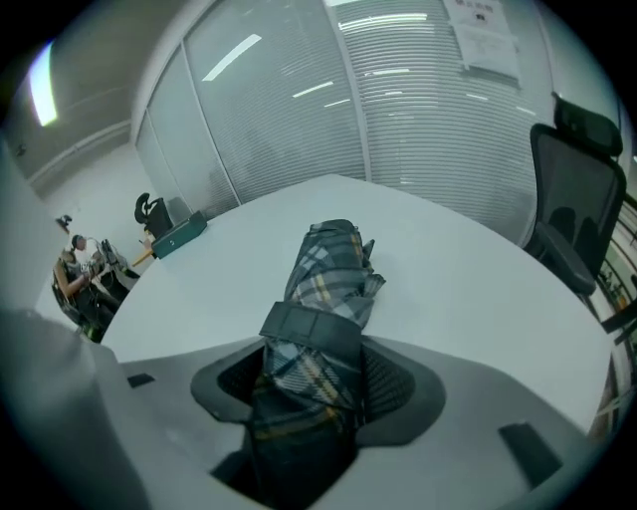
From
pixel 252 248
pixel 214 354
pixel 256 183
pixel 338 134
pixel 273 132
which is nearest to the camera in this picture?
pixel 214 354

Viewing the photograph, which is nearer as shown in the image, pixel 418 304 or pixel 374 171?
pixel 418 304

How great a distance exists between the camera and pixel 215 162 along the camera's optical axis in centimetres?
95.2

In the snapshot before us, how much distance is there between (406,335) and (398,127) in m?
0.822

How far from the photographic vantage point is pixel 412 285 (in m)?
0.134

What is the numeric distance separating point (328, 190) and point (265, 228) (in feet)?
0.842

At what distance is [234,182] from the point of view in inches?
40.86

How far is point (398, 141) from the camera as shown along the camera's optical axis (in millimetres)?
554

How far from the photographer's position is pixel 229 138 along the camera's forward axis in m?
0.791

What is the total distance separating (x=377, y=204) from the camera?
304 millimetres

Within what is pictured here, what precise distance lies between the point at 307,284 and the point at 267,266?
137 millimetres

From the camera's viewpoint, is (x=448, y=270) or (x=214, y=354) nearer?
(x=214, y=354)

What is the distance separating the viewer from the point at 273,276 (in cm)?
19.6

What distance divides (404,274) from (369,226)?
0.115 m

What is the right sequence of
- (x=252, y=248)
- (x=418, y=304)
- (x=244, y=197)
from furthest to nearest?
1. (x=244, y=197)
2. (x=252, y=248)
3. (x=418, y=304)

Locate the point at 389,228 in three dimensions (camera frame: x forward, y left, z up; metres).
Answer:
(0.221, -0.110, 0.046)

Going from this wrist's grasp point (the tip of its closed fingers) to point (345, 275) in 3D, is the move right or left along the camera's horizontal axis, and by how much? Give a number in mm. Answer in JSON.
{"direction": "right", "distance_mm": 25}

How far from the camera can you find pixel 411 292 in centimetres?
12.9

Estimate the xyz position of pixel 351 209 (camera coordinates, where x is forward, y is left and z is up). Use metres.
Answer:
(0.309, -0.069, 0.103)

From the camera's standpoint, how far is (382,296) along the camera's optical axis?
0.135 meters

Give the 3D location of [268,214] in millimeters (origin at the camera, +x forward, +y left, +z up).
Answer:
(428, 153, 130)

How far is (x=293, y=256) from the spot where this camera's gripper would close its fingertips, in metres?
0.132

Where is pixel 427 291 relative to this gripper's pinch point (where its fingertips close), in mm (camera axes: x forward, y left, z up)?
(17, -110, 21)

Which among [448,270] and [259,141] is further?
[259,141]

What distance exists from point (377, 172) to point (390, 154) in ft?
0.364

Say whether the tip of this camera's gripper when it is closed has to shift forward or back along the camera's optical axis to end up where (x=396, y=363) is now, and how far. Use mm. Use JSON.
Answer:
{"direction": "back", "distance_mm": 44}

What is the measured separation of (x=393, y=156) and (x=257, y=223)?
0.696 m
